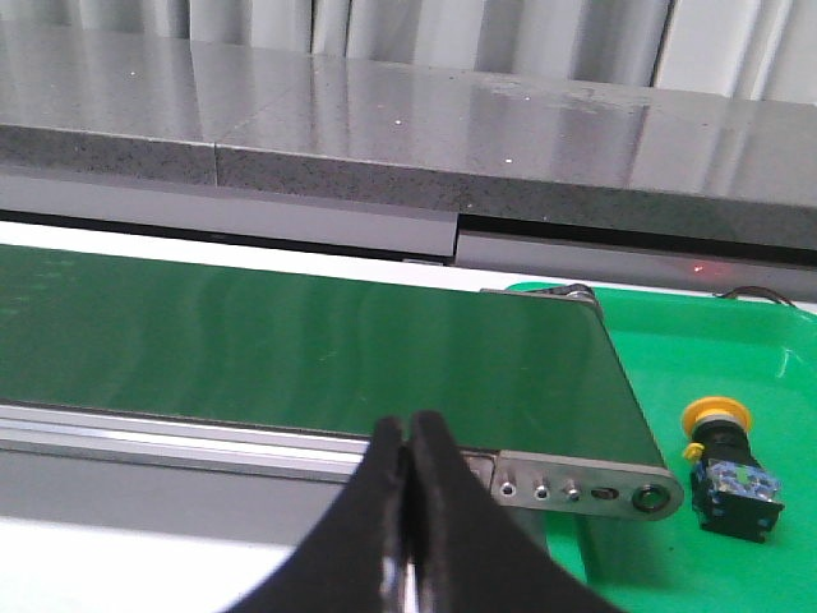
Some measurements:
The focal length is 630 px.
Does the end effector need a leftward or rightward shift to align with the conveyor belt at (321,356)?
left
Does the end effector need a leftward or rightward shift to align with the button at (724,461)?
right
Does the end effector need a leftward or rightward shift to align with the green tray at (716,356)?
right
how far do the fingers have to go forward to get to the green tray at (716,356)
Use cm.
33.9
